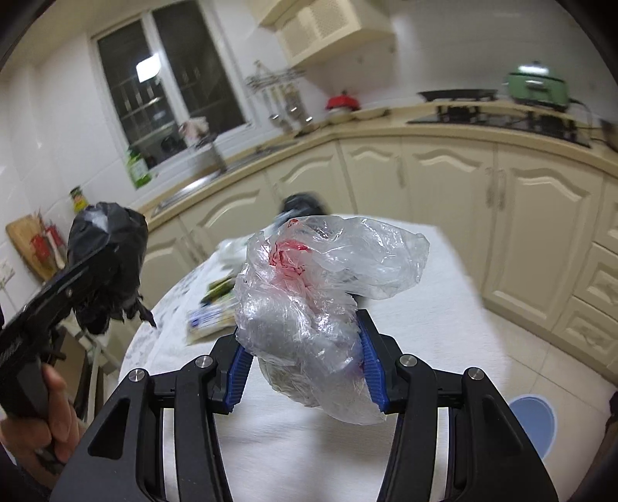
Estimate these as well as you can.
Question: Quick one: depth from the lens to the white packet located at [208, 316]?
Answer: 330 millimetres

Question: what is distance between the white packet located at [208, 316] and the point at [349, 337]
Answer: 290 millimetres

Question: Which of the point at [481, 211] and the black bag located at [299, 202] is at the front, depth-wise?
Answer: The black bag located at [299, 202]

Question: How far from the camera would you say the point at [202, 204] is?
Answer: 947 millimetres

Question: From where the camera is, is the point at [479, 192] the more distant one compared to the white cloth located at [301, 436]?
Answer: Yep

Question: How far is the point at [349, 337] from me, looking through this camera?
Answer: 97 millimetres

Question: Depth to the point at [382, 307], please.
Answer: 263 millimetres

